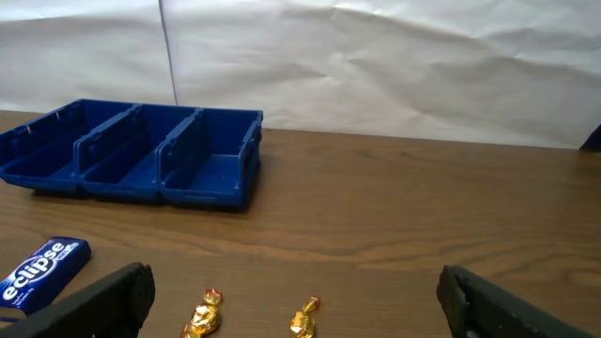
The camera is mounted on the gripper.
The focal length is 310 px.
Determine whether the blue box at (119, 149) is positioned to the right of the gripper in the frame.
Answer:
nope
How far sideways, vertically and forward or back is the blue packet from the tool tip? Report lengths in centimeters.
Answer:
left by 22.0 cm, down by 12.8 cm and forward by 10.0 cm
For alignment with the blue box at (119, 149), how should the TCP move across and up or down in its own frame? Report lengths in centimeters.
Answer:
left by 25.5 cm and down by 10.1 cm
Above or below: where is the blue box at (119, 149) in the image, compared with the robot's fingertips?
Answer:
above
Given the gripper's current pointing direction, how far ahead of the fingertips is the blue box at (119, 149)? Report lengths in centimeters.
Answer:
31.2 cm
